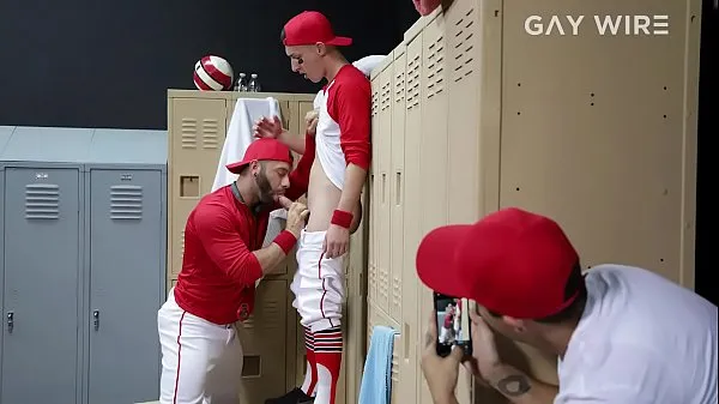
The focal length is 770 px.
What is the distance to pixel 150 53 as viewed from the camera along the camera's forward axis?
4828mm

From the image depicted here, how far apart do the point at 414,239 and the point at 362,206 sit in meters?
0.76

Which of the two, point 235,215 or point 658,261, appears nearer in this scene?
point 658,261

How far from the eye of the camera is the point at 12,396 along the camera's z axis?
4094 millimetres

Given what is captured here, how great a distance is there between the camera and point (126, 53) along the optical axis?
4.80 m

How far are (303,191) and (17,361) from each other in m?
1.98

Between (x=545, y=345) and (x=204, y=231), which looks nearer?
(x=545, y=345)

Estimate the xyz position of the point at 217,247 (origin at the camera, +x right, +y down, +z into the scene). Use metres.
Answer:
(-0.54, 0.17, 2.89)

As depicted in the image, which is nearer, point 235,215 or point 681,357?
point 681,357

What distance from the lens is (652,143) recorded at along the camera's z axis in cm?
177

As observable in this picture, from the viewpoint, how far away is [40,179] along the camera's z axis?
4086 millimetres

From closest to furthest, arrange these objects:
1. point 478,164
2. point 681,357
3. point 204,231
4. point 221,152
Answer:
point 681,357 → point 478,164 → point 204,231 → point 221,152

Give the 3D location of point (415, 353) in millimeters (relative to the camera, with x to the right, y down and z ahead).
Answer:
(168, 454, 2305)

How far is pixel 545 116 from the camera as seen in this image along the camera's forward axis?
5.74 ft

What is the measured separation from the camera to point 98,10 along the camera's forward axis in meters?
4.77

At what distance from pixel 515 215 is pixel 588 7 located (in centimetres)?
65

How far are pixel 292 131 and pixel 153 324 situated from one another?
4.44ft

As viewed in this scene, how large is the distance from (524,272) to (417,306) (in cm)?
101

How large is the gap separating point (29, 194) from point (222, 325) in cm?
165

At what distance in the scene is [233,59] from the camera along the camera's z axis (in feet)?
16.1

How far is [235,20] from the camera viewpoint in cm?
492

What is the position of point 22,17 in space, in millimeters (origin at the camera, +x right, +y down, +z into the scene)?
(-2066, -1130, 4695)

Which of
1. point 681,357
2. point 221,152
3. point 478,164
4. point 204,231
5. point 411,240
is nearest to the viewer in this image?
point 681,357
